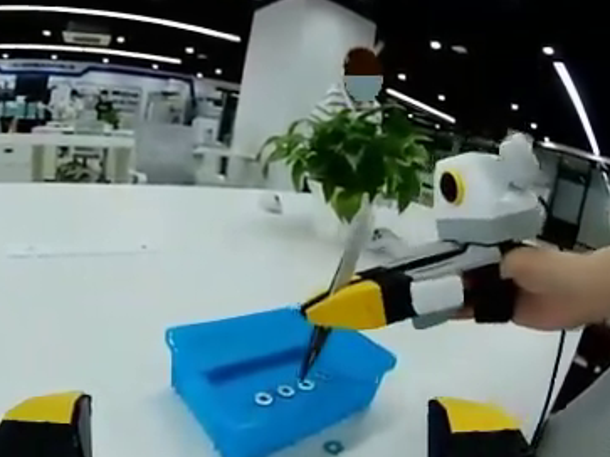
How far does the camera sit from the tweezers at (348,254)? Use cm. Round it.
23 centimetres
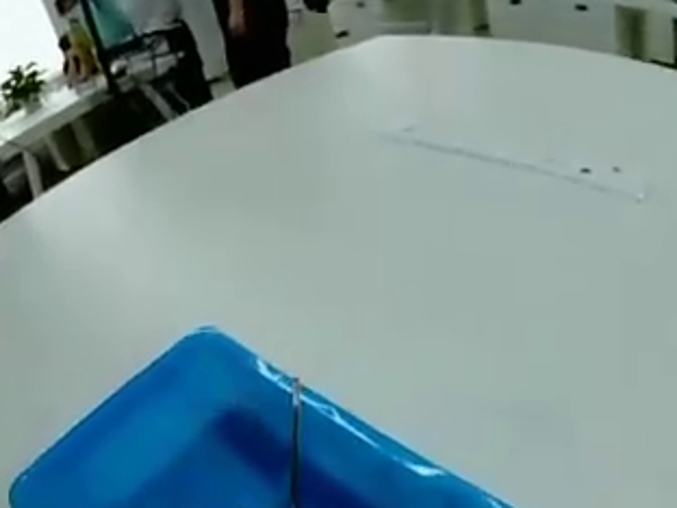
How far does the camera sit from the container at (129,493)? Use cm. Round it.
18 centimetres
